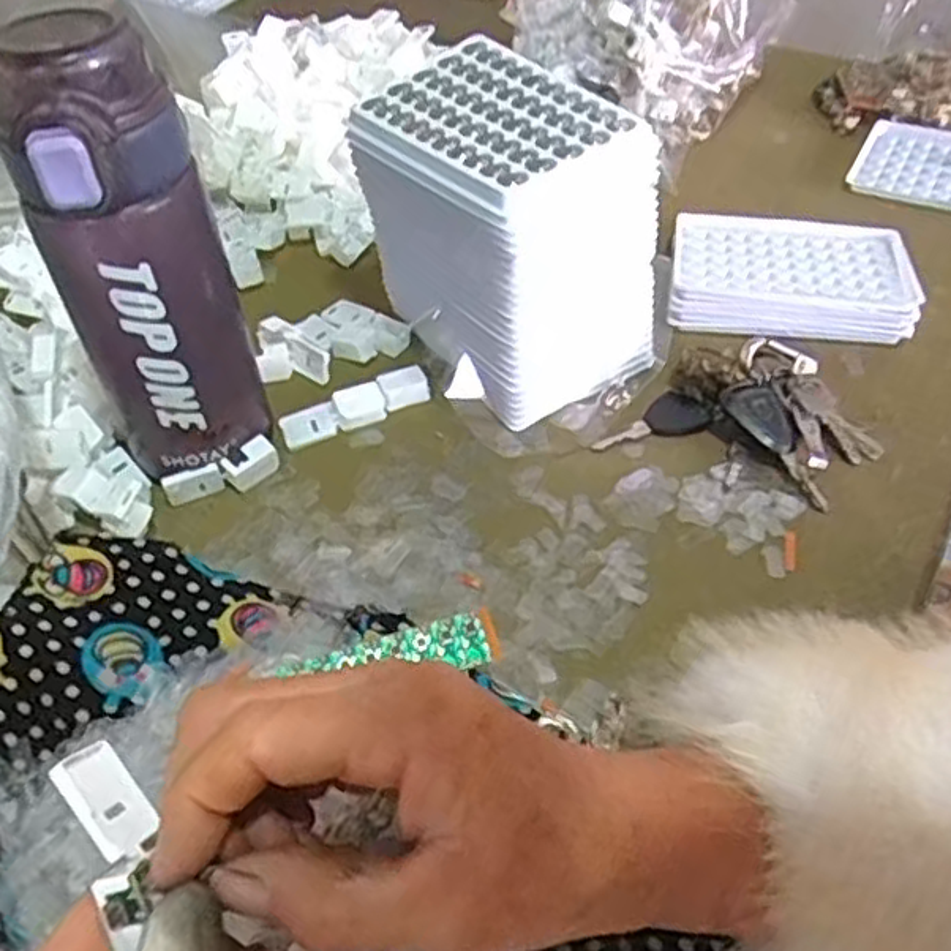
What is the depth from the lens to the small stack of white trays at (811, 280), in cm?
51.9
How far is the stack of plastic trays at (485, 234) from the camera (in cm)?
46.3
